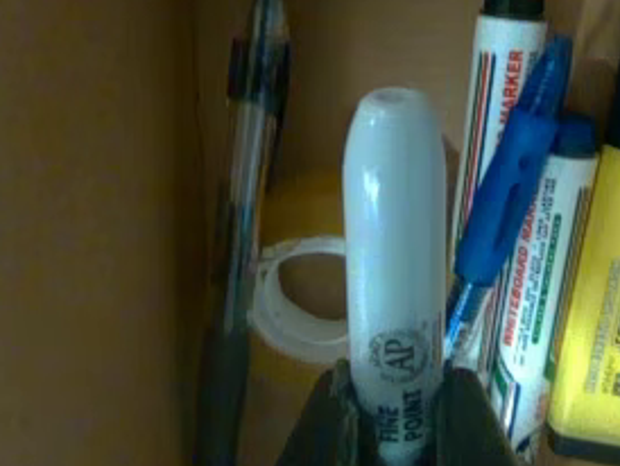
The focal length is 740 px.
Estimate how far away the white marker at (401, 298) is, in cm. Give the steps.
Actual size ≈ 1.1 cm
Edge pixels: (347, 298), (444, 298)
Apparent size = 444 - 347 = 97 px
Depth = focal length * actual size / apparent size = 740 * 1.1 / 97 = 8.4 cm
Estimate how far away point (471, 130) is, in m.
0.173
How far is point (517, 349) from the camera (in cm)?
18.3
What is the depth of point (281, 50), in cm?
16.8
